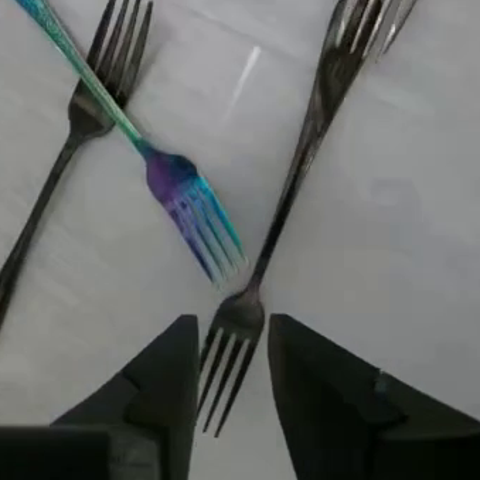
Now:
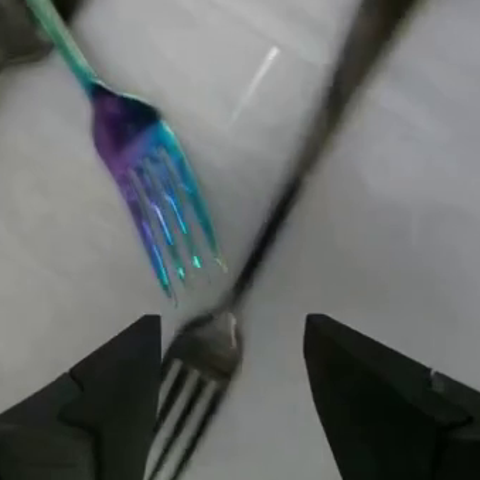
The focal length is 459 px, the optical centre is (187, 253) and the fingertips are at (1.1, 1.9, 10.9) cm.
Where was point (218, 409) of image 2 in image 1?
[252, 361]
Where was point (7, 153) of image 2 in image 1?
[85, 198]
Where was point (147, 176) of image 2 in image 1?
[191, 210]
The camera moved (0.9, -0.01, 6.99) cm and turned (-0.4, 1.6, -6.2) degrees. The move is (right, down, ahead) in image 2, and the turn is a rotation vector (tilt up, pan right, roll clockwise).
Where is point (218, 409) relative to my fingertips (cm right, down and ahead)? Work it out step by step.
Match in image 1: (252, 361)
Lens distortion: small
With the camera's turn undone = (252, 361) rotated by (0.4, -1.6, 6.2) degrees = (227, 363)
Parallax in y = 363 - 409 = -46 px
Pixels from centre = 363 - 253 = 110 px
Depth = (focal length * move down - pixels from centre * move ahead) / parallax = (459 * (-0.01) - 110 * 6.99) / (-46) = (-4.59 - 768.9) / (-46) = -773.49 / (-46) = 16.8 cm
Right of the camera = (x - centre x) * depth / focal length = (218 - 187) * 16.8 / 459 = 1.1 cm
Down from the camera = (y - centre y) * depth / focal length = (409 - 253) * 16.8 / 459 = 5.7 cm
Offset = (right, down, depth) - fingertips = (1.1, 5.7, 16.8) - (1.1, 1.9, 10.9) = (0.0, 3.8, 5.9) cm
Would the fingertips close on that exact spot? no
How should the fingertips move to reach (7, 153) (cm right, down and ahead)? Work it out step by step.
Match in image 1: (85, 198)
Lens distortion: small
With the camera's turn undone = (85, 198) rotated by (0.4, -1.6, 6.2) degrees = (78, 183)
Parallax in x = 78 - 7 = 71 px
Pixels from centre = 78 - 187 = -109 px
Depth = (focal length * move right - pixels from centre * move ahead) / parallax = (459 * 0.9 - (-109) * 6.99) / 71 = (413.1 - (-761.91)) / 71 = 1175.01 / 71 = 16.5 cm
Right of the camera = (x - centre x) * depth / focal length = (7 - 187) * 16.5 / 459 = -6.5 cm
Down from the camera = (y - centre y) * depth / focal length = (153 - 253) * 16.5 / 459 = -3.6 cm
Offset = (right, down, depth) - fingertips = (-6.5, -3.6, 16.5) - (1.1, 1.9, 10.9) = (-7.6, -5.5, 5.6) cm
Would the fingertips close on that exact spot? no
